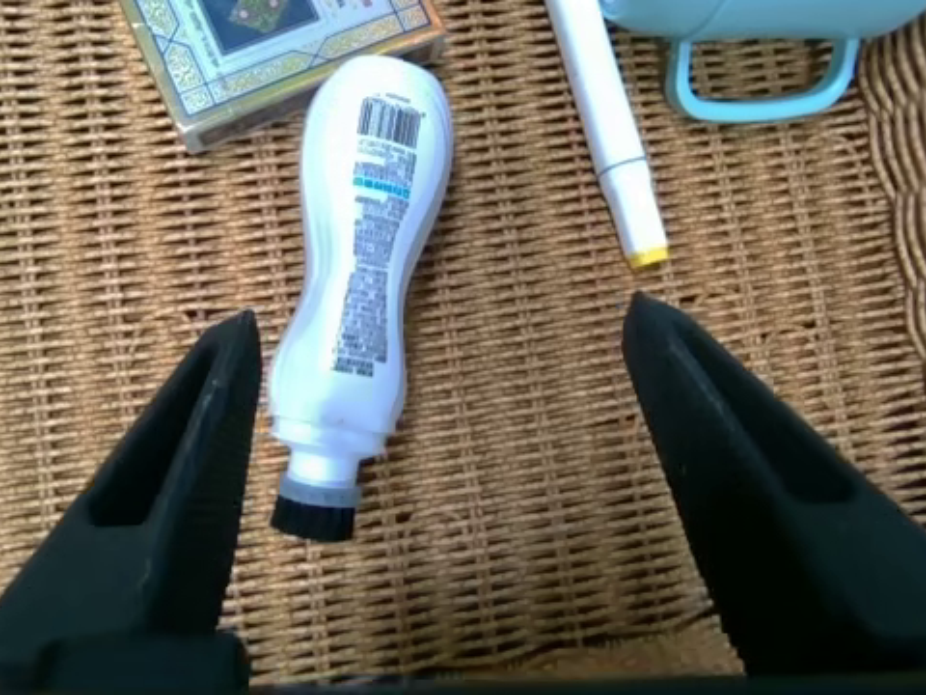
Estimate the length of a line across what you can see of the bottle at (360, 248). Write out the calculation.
Physical span ≈ 15.2 cm
Opposite edges: (312, 540), (392, 56)
Span in the image = √((392 − 312)² + (540 − 56)²) = 491 px
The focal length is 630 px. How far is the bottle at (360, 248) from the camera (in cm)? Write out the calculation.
Distance from the camera = focal length × physical span ÷ span in the image = 630 × 15.2 ÷ 491 = 19.5 cm
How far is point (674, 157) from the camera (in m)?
0.243
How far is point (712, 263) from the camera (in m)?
0.240
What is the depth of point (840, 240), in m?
0.246
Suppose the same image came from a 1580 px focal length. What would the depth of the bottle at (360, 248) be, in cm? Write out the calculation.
Distance from the camera = focal length × physical span ÷ span in the image = 1580 × 15.2 ÷ 491 = 48.9 cm
